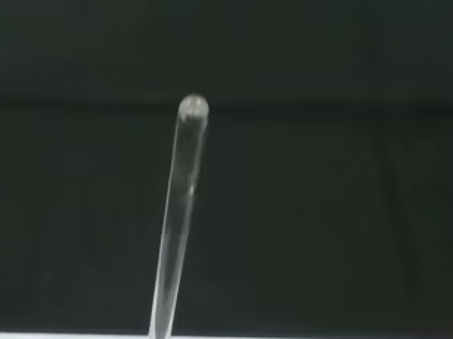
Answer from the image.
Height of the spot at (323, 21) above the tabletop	0.00 meters
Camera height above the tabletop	0.40 meters
